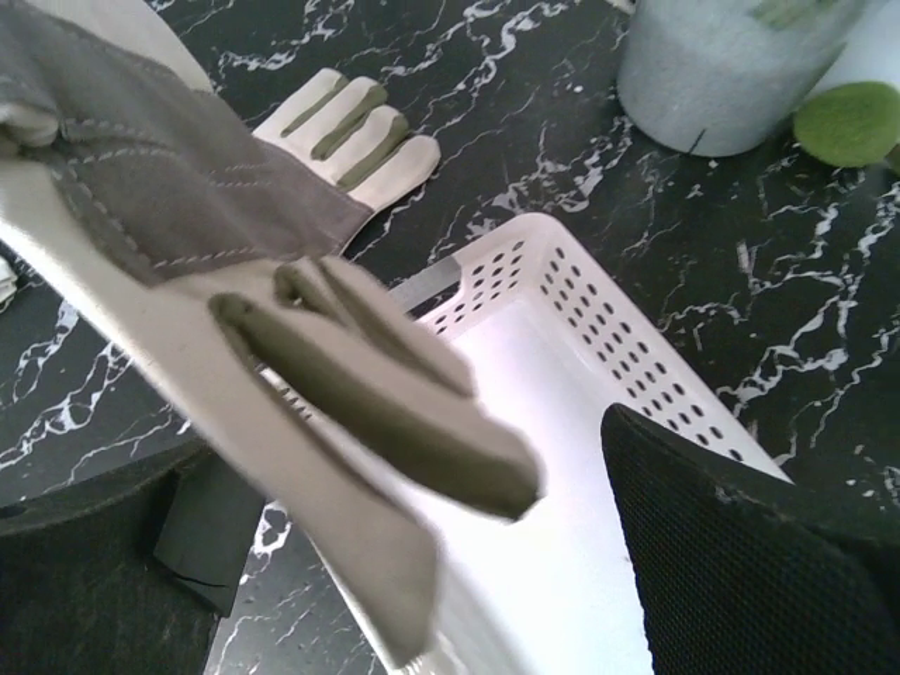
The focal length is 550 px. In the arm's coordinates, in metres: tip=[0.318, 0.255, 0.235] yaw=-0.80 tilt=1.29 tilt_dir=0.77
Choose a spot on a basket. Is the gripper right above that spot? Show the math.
Basket: at (539, 594)
Spot straight below the gripper: (443, 516)
Gap right in the image ≈ 0.057 m
Gap up in the image ≈ -0.044 m
Image right, in the arm's axes = (cos(yaw), sin(yaw)) = (cos(-0.80), sin(-0.80)) = (0.697, -0.717)
Image up, in the arm's axes = (-sin(yaw), cos(yaw)) = (0.717, 0.697)
Move = gap right × image right + gap up × image up = 0.057 × (0.697, -0.717) + (-0.044) × (0.717, 0.697) = (0.008, -0.072) m
New position = tip + move = (0.318, 0.255) + (0.008, -0.072) = (0.326, 0.183) m
Distance to move = √(0.008² + (-0.072)²) = 0.072 m
Lined up (within 0.02 m)? 0.072 ≥ 0.02, so no
